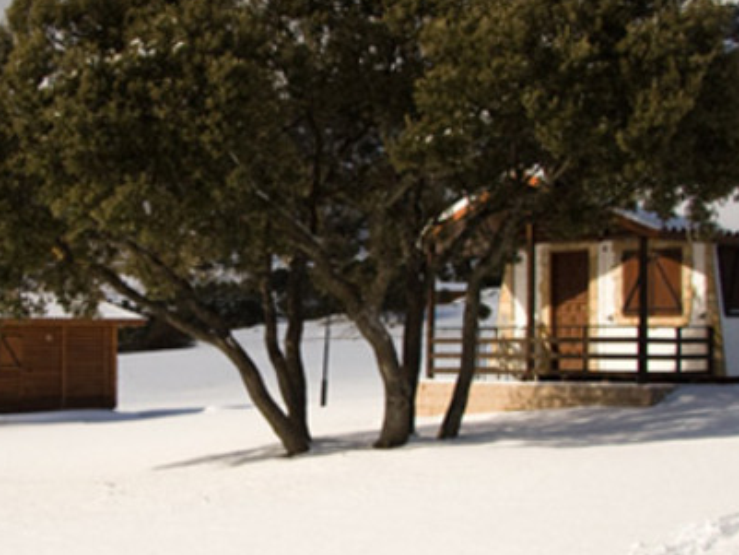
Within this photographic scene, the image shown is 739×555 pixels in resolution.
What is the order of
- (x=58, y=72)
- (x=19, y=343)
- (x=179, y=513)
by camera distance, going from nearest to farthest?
(x=179, y=513)
(x=58, y=72)
(x=19, y=343)

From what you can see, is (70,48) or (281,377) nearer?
(70,48)

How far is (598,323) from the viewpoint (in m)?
23.7

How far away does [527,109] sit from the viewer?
15.0 m

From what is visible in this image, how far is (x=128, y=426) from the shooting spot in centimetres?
2802

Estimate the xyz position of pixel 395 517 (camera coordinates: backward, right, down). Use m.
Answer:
(-11.39, 0.22, 2.11)

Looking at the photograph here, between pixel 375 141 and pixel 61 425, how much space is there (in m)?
14.9

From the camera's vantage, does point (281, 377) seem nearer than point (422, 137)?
No

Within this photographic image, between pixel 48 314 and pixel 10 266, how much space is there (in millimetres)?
19035

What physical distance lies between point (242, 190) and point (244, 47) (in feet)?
5.71

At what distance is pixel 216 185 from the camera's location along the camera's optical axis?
15.0 m

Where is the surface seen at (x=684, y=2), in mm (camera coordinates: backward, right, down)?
(-16251, 3935, -3455)

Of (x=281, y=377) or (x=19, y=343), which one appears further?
(x=19, y=343)

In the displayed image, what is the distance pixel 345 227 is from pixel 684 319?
266 inches

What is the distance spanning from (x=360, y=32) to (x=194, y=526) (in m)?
7.59

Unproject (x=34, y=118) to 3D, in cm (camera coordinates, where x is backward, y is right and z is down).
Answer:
(-1510, -404, -191)

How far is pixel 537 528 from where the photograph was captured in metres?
10.3

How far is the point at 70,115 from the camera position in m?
14.4

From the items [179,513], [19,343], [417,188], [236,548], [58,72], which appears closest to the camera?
[236,548]

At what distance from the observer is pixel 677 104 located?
14908mm

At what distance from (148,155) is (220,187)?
925 mm

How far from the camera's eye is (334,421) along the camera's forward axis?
24.5 m

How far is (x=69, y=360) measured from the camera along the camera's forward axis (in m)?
34.5
